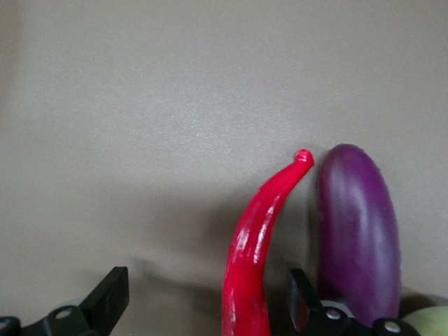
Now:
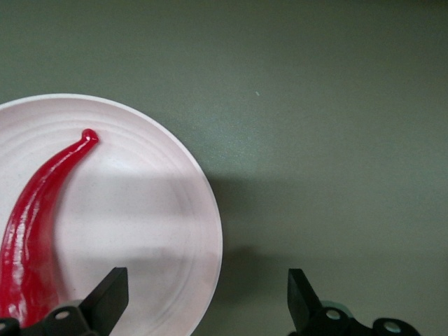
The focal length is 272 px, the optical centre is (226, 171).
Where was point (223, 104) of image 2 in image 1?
out of view
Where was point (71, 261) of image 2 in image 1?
out of view
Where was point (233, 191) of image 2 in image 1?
out of view
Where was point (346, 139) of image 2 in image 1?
out of view
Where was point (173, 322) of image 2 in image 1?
out of view
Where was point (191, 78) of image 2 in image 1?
out of view
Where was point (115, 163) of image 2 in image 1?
out of view
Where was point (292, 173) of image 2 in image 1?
out of view
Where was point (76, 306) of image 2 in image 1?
on the gripper
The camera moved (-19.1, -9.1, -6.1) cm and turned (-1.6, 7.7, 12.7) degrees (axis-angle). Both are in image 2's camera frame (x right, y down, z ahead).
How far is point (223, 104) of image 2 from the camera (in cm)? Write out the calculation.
In image 1: out of view, so can't triangulate
Depth by eye ~ 20.9 cm
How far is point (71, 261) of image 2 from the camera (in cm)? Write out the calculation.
In image 1: out of view, so can't triangulate
Depth by eye ~ 19.2 cm
